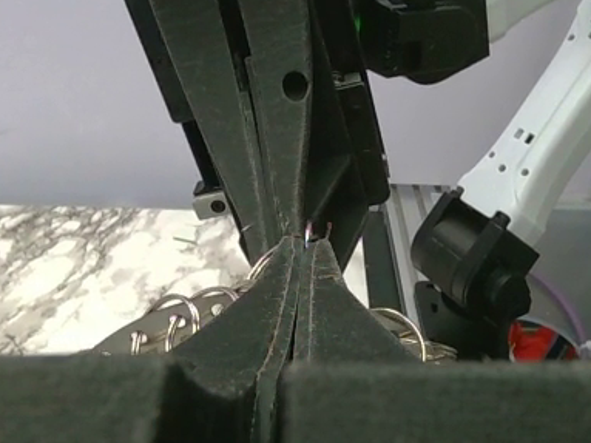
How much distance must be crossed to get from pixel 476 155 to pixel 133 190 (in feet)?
1.47

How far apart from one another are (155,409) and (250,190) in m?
0.15

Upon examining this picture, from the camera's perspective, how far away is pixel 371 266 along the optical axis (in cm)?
66.1

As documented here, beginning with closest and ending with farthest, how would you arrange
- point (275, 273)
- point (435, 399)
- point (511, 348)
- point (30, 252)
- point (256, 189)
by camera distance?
point (435, 399)
point (275, 273)
point (256, 189)
point (511, 348)
point (30, 252)

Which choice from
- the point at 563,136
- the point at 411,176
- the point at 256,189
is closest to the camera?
the point at 256,189

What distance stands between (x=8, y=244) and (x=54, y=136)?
0.505 ft

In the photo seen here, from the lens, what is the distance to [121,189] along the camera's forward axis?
801 millimetres

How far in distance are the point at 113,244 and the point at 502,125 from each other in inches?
19.31

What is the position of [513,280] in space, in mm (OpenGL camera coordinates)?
(158, -42, -432)

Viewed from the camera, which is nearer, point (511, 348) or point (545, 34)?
point (511, 348)

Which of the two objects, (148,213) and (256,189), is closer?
(256,189)

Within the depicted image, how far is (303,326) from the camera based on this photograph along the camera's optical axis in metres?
0.09

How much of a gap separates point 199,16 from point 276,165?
5.2cm

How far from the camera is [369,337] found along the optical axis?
0.09 meters

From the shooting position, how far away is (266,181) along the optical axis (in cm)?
18.2

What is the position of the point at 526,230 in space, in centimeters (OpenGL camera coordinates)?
(17.1, -0.7, -43.7)

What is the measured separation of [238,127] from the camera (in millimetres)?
185

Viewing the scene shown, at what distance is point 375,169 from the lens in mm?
227

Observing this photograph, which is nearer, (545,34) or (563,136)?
(563,136)

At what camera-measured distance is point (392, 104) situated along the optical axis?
0.74 m

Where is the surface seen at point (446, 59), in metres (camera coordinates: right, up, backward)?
(0.077, 0.083, -0.299)

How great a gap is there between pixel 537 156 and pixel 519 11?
13.1 cm

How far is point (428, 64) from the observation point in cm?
29.6
